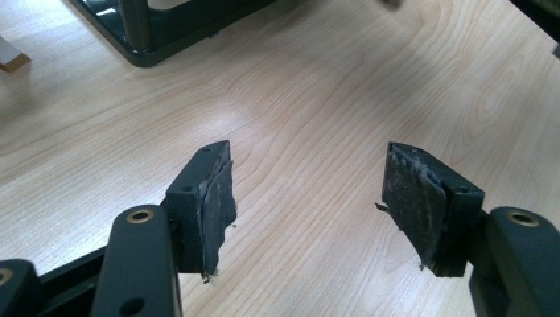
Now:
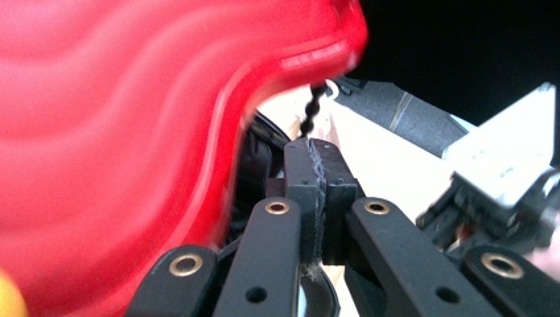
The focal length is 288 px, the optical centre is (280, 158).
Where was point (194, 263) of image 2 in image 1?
on the gripper
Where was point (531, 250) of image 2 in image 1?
out of view
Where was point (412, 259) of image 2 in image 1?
on the gripper
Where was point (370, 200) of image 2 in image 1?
on the gripper
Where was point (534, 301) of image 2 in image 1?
on the gripper
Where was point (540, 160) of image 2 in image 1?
out of view
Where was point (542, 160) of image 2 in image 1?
out of view
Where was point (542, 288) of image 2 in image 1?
on the gripper
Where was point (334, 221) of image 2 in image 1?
on the gripper
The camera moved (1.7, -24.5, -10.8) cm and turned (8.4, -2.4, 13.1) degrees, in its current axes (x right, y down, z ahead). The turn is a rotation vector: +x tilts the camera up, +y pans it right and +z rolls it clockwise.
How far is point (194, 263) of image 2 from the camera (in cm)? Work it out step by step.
Same point in image 1: it moves with the camera, so can't triangulate
Estimated depth: about 6.1 cm
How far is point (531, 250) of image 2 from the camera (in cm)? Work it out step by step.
Same point in image 1: out of view, so can't triangulate
Estimated depth: about 18.7 cm
